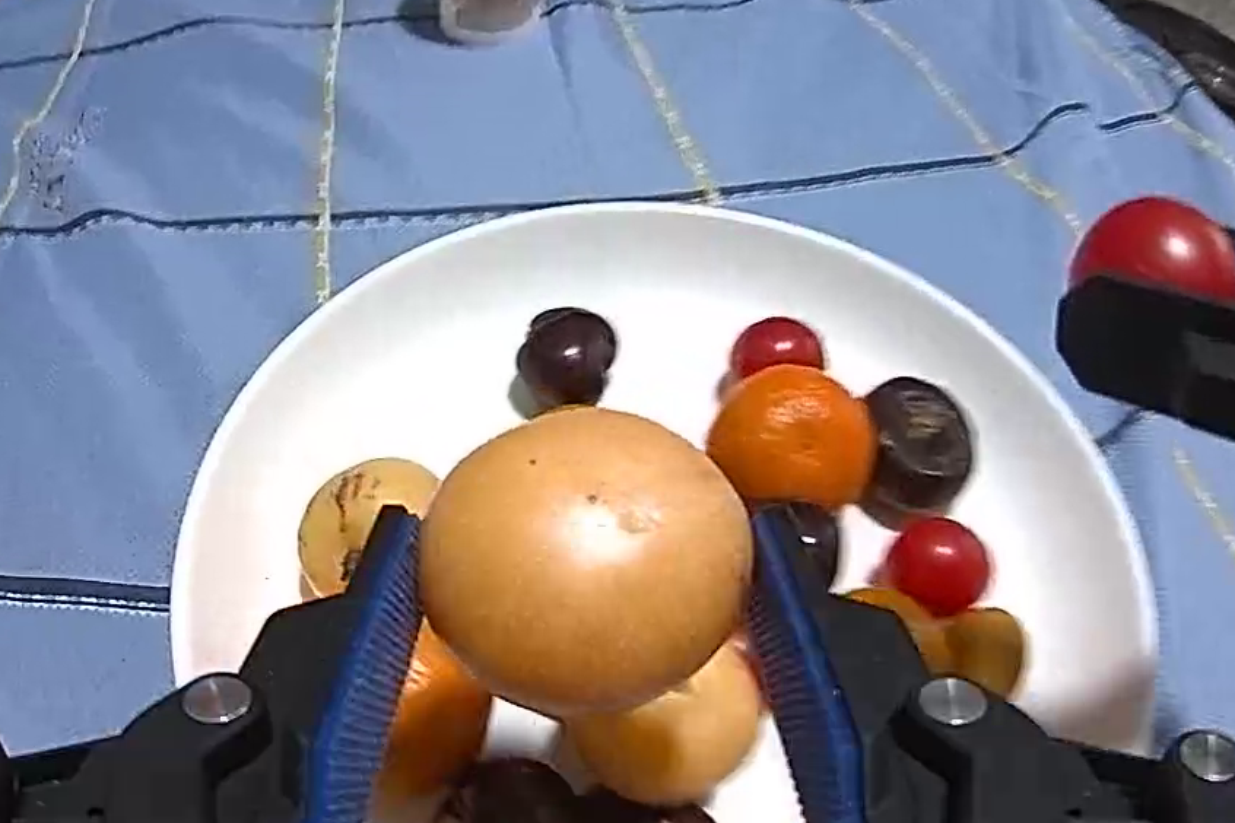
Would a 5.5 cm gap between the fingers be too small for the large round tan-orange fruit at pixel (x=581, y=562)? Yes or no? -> No
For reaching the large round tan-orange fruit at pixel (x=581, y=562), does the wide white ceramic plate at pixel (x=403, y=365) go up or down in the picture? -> down
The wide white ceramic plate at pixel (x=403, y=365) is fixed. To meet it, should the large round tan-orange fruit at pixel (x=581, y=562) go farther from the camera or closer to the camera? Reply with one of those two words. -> farther
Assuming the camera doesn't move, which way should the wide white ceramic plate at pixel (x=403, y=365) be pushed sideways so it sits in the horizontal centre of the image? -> right
